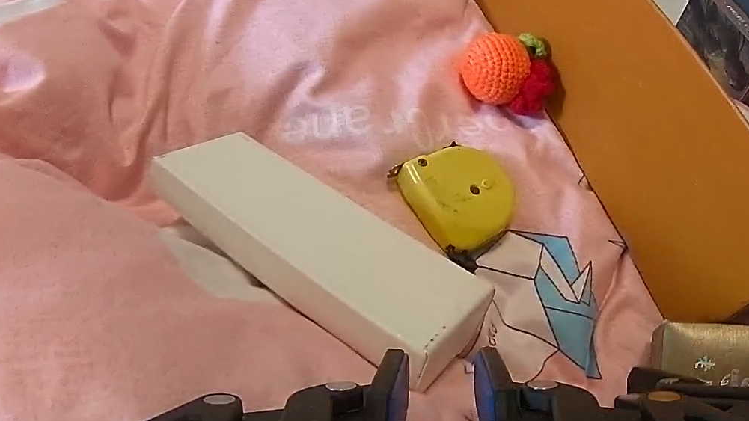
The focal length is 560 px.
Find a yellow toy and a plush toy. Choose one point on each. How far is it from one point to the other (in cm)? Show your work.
Yellow toy: pixel (460, 194), depth ~ 27.1 cm
Plush toy: pixel (502, 69), depth ~ 29.8 cm
Offset in the image plane ~ 7.5 cm
Depth offset = 29.8 - 27.1 = 2.7 cm
Total distance = sqrt(offset in the image plane**2 + depth offset**2) = sqrt(7.5**2 + 2.7**2) = 8.0 cm
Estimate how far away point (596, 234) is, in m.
0.29
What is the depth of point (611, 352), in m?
0.27
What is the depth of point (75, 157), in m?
0.23
